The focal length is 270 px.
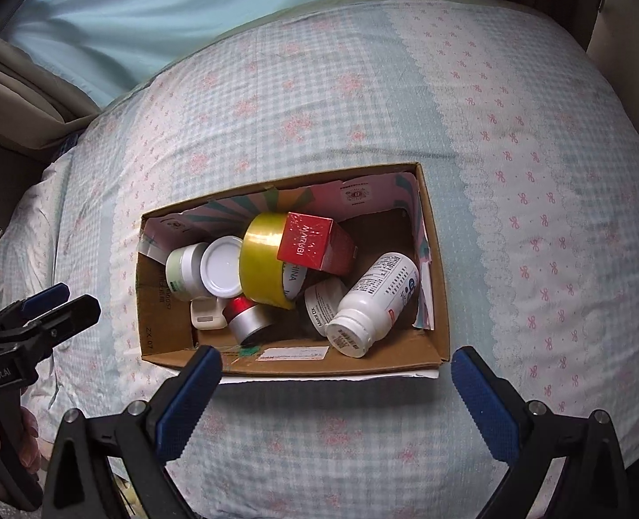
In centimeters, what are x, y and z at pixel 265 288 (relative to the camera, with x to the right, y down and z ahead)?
(-5.0, 2.6, 24.4)

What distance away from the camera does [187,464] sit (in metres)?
0.306

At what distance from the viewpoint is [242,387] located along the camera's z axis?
0.310m

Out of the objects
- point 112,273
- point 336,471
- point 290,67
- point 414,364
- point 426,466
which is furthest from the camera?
point 112,273

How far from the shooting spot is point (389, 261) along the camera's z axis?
9.79 inches

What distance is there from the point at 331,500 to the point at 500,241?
0.388 m

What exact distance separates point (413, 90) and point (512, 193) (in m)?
0.197

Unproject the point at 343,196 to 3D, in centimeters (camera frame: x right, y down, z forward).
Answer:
(2.3, -6.0, 25.5)

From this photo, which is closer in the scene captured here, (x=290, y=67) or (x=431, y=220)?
(x=431, y=220)

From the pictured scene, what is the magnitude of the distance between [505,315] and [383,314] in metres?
0.164

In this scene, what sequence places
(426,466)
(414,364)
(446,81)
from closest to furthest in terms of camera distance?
(414,364) < (426,466) < (446,81)

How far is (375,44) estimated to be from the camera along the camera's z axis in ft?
1.141

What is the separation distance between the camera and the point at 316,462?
0.876ft

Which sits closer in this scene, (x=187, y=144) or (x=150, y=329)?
(x=150, y=329)

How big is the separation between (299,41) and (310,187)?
378mm

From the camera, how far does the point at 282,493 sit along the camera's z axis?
0.264 m

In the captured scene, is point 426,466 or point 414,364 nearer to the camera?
point 414,364

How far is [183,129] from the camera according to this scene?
0.418 m

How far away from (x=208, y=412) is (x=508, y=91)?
647 millimetres

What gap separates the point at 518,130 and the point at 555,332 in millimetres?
275

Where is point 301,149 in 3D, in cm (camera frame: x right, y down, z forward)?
(-2.5, -14.8, 34.3)

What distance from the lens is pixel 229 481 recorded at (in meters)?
0.284

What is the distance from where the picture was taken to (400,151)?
308mm
